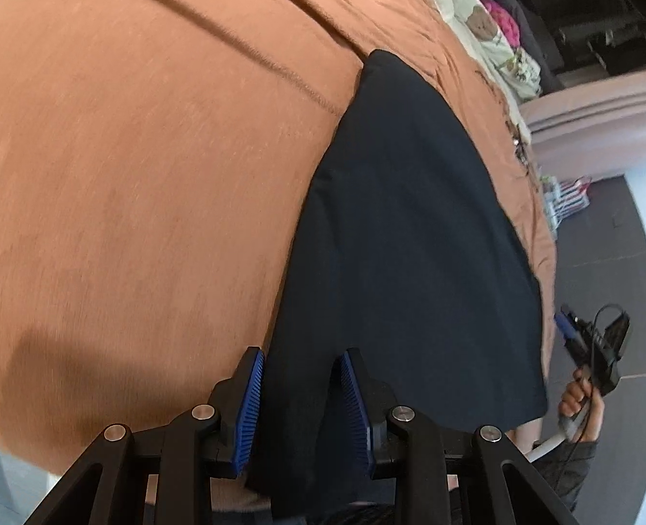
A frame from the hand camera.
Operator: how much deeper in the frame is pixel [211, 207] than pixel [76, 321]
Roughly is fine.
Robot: Looks like 0.04 m.
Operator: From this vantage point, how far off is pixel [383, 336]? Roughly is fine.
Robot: The camera is 0.15 m from pixel [383, 336].
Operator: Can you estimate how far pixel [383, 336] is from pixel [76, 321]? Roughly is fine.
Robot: Just about 0.14 m.
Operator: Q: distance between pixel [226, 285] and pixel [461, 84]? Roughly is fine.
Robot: Straight line: 0.58 m.
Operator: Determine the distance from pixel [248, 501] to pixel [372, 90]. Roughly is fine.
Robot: Roughly 0.26 m.
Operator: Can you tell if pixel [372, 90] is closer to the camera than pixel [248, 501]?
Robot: No
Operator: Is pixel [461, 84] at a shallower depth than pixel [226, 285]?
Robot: No
